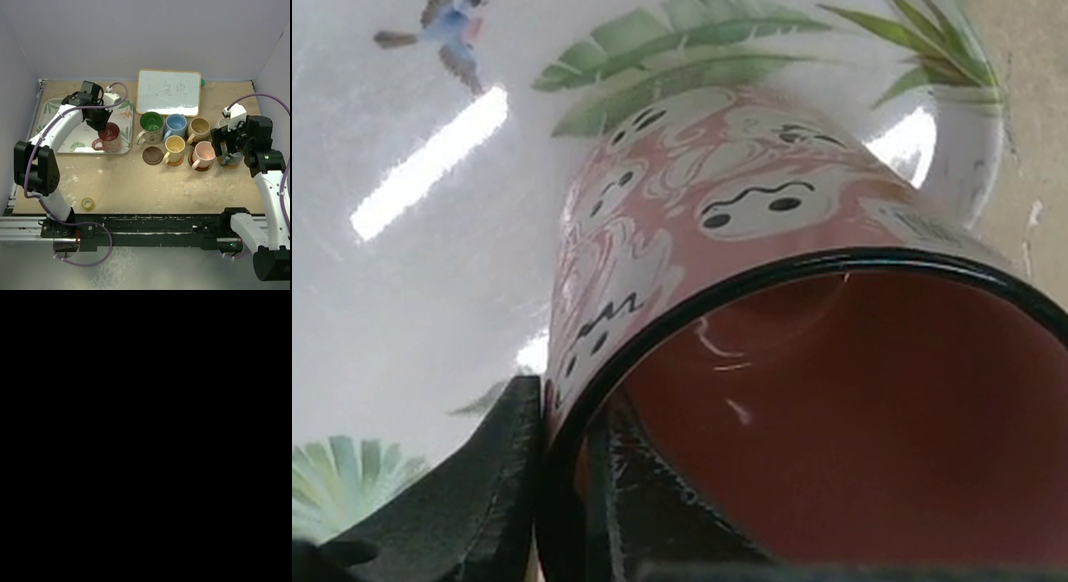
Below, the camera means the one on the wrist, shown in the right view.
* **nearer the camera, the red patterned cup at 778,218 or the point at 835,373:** The red patterned cup at 778,218.
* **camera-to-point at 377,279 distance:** 9.3 in.
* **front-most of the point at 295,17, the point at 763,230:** The point at 763,230.
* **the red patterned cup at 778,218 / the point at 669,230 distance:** 0.7 in.
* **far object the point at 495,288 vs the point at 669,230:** The point at 495,288.
